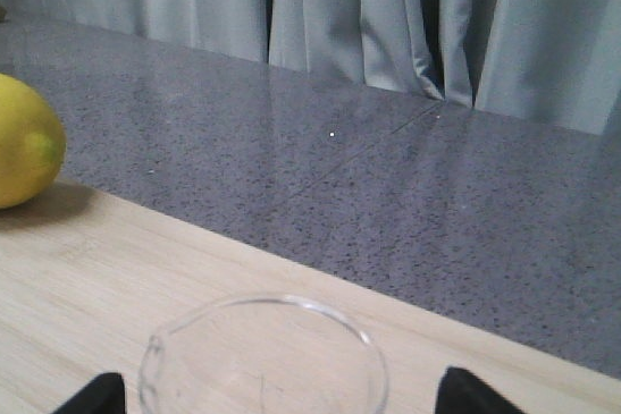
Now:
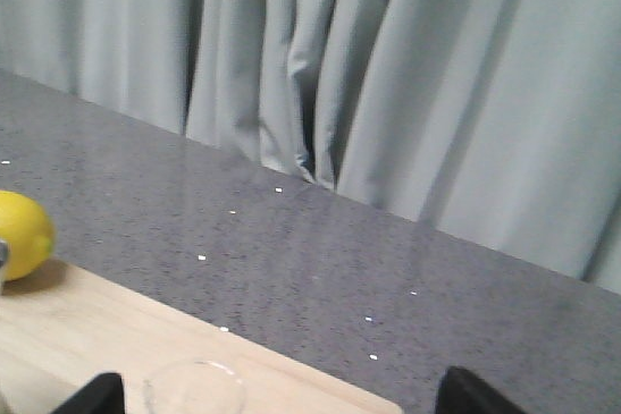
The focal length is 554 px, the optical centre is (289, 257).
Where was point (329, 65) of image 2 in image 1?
out of view
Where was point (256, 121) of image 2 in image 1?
[356, 27]
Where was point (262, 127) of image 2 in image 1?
[366, 32]
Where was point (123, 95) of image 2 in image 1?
[193, 24]
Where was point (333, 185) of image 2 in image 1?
[470, 99]
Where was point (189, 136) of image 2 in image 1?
[272, 63]
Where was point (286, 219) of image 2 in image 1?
[408, 139]
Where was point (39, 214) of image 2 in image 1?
[33, 102]
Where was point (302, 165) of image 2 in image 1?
[424, 73]
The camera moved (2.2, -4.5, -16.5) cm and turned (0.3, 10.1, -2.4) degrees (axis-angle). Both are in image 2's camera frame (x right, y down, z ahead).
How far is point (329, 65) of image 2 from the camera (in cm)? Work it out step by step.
Same point in image 1: out of view, so can't triangulate
Depth: about 60.8 cm
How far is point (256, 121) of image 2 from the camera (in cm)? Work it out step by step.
Same point in image 1: (356, 27)
Lens distortion: small
Corrected for the turn = (356, 27) rotated by (-0.3, -10.1, 2.4) degrees = (267, 33)
Shift in y = 33 - 121 = -88 px
Pixels from centre = 33 - 257 = -224 px
Depth = (focal length * move down - pixels from centre * move ahead) / shift = (554 * (-4.5) - (-224) * (-16.5)) / (-88) = (-2493 - 3696) / (-88) = -6189 / (-88) = 70.3 cm
